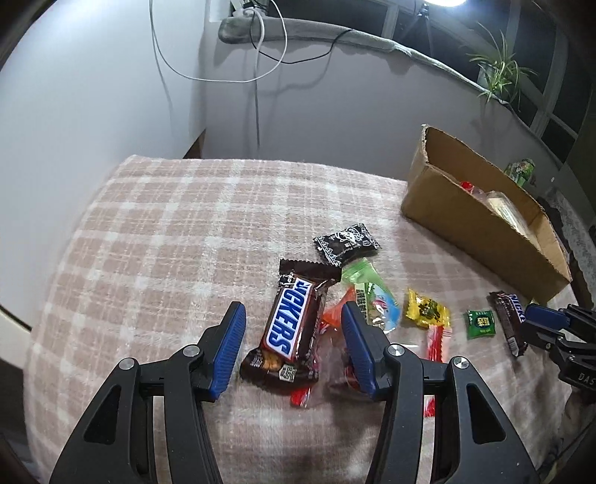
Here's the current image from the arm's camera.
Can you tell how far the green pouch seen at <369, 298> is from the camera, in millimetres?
Maybe 133 mm.
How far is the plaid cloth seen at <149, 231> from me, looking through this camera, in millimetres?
It's about 158 mm away.
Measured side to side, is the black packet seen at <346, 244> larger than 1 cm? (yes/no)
Yes
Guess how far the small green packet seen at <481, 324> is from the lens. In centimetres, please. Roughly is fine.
Estimated at 14 cm.
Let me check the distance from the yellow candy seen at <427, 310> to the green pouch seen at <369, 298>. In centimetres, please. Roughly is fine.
Somewhere around 5 cm.
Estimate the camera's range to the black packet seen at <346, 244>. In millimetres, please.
Estimated at 164 mm.
